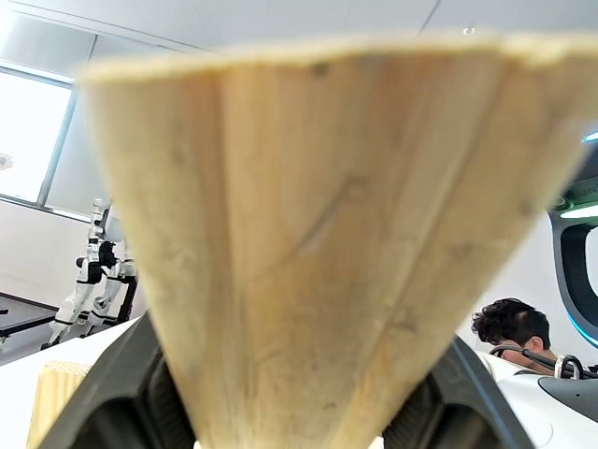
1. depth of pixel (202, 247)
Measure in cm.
6.7 cm.
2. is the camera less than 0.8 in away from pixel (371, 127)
No.
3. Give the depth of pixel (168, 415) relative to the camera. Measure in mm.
62 mm.
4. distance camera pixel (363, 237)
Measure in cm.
5.2 cm.
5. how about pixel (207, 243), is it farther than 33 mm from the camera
Yes.
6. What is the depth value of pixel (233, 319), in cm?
5.9 cm.
